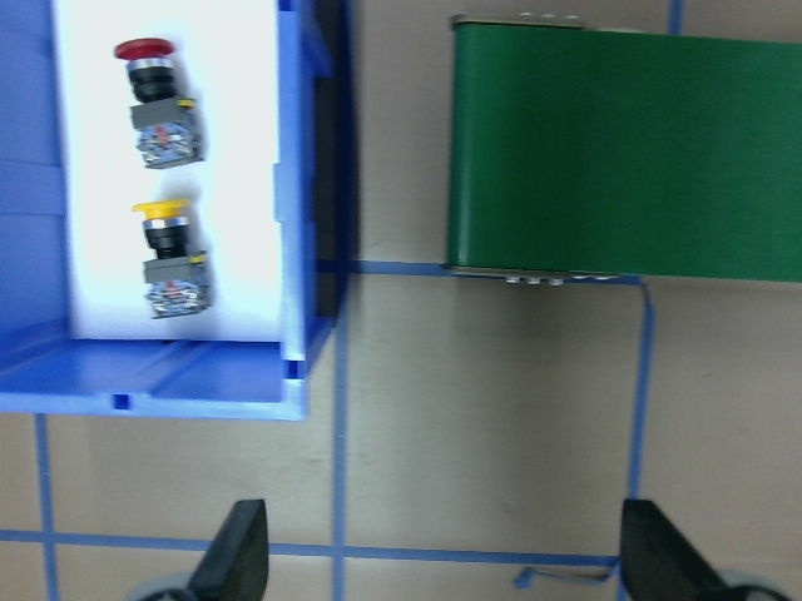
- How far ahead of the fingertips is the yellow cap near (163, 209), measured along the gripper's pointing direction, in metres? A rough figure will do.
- 0.24 metres
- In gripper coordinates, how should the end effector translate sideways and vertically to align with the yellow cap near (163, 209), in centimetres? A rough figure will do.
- Left 17 centimetres, up 9 centimetres
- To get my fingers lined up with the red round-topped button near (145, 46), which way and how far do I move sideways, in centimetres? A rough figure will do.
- Left 18 centimetres
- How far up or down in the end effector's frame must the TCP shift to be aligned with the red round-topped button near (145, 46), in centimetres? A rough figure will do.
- Up 20 centimetres
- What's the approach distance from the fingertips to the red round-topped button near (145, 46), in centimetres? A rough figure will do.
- 23 centimetres
